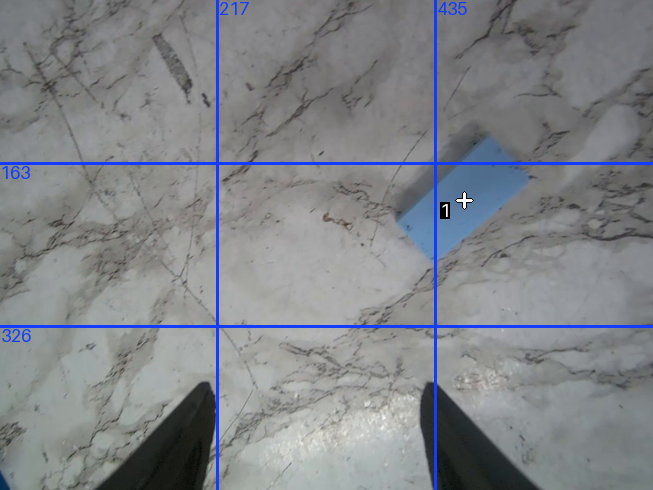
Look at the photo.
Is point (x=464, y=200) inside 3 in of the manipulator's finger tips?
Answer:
No
